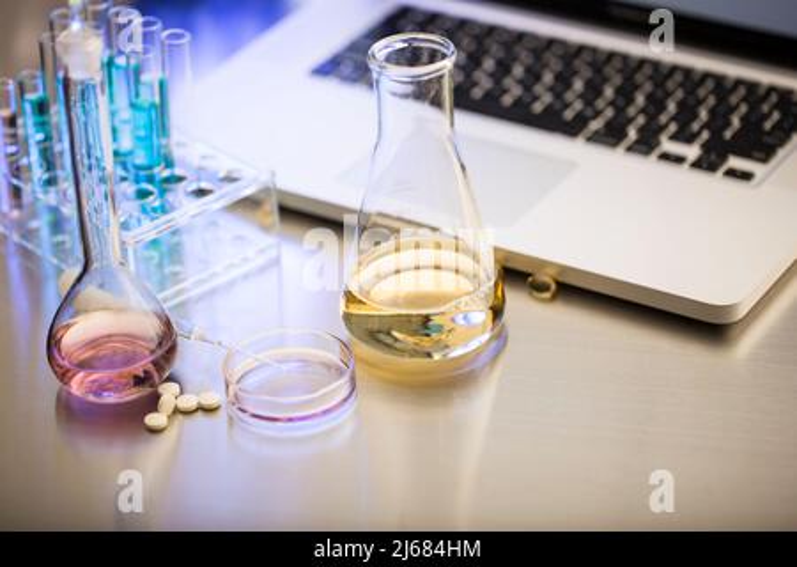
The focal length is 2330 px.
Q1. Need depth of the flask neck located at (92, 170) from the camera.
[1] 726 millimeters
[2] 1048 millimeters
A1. [2] 1048 millimeters

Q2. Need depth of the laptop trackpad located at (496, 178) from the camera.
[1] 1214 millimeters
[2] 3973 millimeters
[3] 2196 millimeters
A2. [1] 1214 millimeters

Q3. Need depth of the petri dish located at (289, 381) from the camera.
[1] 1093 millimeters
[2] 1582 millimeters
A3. [1] 1093 millimeters

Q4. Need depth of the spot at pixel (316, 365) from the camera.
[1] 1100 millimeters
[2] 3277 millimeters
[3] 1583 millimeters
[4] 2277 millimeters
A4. [1] 1100 millimeters

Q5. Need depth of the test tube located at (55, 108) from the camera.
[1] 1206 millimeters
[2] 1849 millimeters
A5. [1] 1206 millimeters

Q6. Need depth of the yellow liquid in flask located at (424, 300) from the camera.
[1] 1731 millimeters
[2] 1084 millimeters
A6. [2] 1084 millimeters

